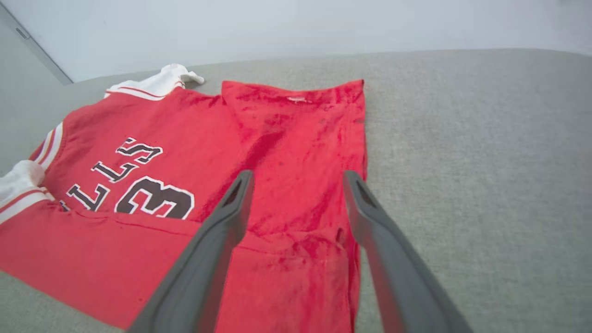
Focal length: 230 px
Q1. how much farther is the spot at [304, 69] compared to the spot at [426, 133]
Roughly is fine. Spell it out.
A1. thirteen centimetres

Q2. Would you say the red cloth @ [286, 138] lies more than 30 centimetres from where the camera is?
A2. nope

Q3. Please report the distance between the lens and the spot at [397, 145]. Roughly is fine. Spell it out.
A3. twenty centimetres

Q4. In terms of depth, which comes first from the camera: the spot at [208, 175] or the spot at [438, 187]?
A4. the spot at [438, 187]

